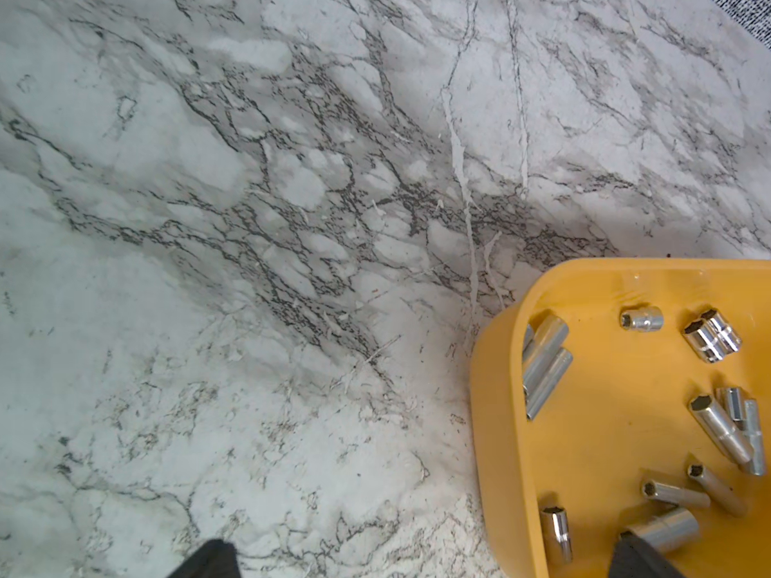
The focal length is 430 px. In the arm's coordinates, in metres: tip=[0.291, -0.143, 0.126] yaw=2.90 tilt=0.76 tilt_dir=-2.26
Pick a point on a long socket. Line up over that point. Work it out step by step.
Long socket: pixel (719, 490)
Going straight down, the gripper lands at: (319, 479)
Gap right in the picture ≈ 0.250 m
Gap up in the picture ≈ -0.018 m
Picture right, in the arm's axes = (cos(yaw), sin(yaw)) = (cos(2.90), sin(2.90)) = (-0.971, 0.239)
Picture up, in the arm's axes = (-sin(yaw), cos(yaw)) = (-0.239, -0.971)
Move = gap right × picture right + gap up × picture up = 0.250 × (-0.971, 0.239) + (-0.018) × (-0.239, -0.971) = (-0.238, 0.077) m
New position = tip + move = (0.291, -0.143) + (-0.238, 0.077) = (0.053, -0.066) m
Length of the move = √((-0.238)² + 0.077²) = 0.250 m
Lined up before the move (within 0.02 m)? 0.250 ≥ 0.02, so no
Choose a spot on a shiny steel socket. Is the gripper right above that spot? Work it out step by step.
Shiny steel socket: pixel (706, 409)
Going straight down, the gripper lands at: (319, 479)
Gap right in the picture ≈ 0.242 m
Gap up in the picture ≈ 0.029 m
Picture right, in the arm's axes = (cos(yaw), sin(yaw)) = (cos(2.90), sin(2.90)) = (-0.971, 0.239)
Picture up, in the arm's axes = (-sin(yaw), cos(yaw)) = (-0.239, -0.971)
Move = gap right × picture right + gap up × picture up = 0.242 × (-0.971, 0.239) + 0.029 × (-0.239, -0.971) = (-0.242, 0.030) m
New position = tip + move = (0.291, -0.143) + (-0.242, 0.030) = (0.049, -0.113) m
Length of the move = √((-0.242)² + 0.030²) = 0.244 m
Lined up (within 0.02 m)? 0.244 ≥ 0.02, so no
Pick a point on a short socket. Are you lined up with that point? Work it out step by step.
Short socket: pixel (645, 318)
Going straight down, the gripper lands at: (319, 479)
Gap right in the picture ≈ 0.195 m
Gap up in the picture ≈ 0.081 m
Picture right, in the arm's axes = (cos(yaw), sin(yaw)) = (cos(2.90), sin(2.90)) = (-0.971, 0.239)
Picture up, in the arm's axes = (-sin(yaw), cos(yaw)) = (-0.239, -0.971)
Move = gap right × picture right + gap up × picture up = 0.195 × (-0.971, 0.239) + 0.081 × (-0.239, -0.971) = (-0.209, -0.032) m
New position = tip + move = (0.291, -0.143) + (-0.209, -0.032) = (0.082, -0.175) m
Length of the move = √((-0.209)² + (-0.032)²) = 0.211 m
Lined up (within 0.02 m)? 0.211 ≥ 0.02, so no
